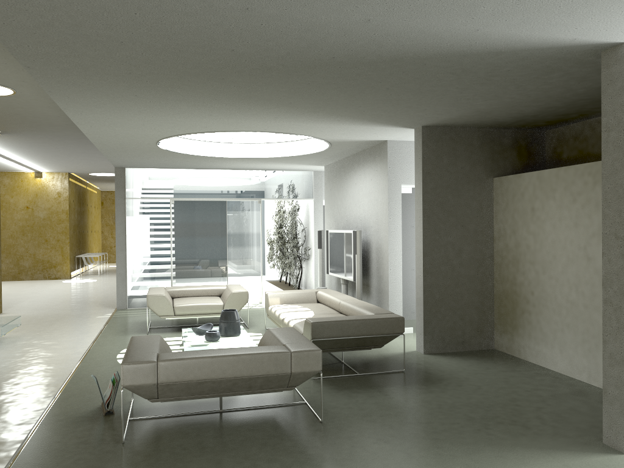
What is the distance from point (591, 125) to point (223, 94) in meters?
4.12

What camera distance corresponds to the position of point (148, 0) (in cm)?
280

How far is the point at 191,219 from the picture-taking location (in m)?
10.6

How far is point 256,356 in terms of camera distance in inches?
159

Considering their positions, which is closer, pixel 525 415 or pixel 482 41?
pixel 482 41

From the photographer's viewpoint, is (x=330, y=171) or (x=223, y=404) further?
(x=330, y=171)

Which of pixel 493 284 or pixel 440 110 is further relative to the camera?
pixel 493 284

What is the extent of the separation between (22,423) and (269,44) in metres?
3.45

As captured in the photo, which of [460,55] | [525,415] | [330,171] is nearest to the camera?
[460,55]

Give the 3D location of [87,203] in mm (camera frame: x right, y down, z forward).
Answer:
(-8478, -1162, 20403)

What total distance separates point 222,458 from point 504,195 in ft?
14.7

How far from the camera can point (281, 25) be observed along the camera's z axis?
125 inches

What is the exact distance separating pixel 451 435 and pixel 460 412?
0.53 meters

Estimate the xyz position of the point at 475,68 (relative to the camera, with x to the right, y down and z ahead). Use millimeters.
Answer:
(1233, -1247, 4073)

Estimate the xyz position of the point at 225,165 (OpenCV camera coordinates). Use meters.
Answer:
(-1.62, -1.29, 10.14)

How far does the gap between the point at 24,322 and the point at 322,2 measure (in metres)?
8.17

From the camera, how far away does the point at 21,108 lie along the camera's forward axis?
310 inches

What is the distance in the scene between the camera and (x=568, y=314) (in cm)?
539

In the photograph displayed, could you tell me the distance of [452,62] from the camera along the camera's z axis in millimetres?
3917

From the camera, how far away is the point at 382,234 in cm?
759

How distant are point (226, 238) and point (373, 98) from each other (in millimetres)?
6341

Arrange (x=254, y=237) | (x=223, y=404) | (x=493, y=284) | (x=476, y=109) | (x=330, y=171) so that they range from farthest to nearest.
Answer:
(x=254, y=237) → (x=330, y=171) → (x=493, y=284) → (x=476, y=109) → (x=223, y=404)

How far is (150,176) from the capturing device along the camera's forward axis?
34.2 feet
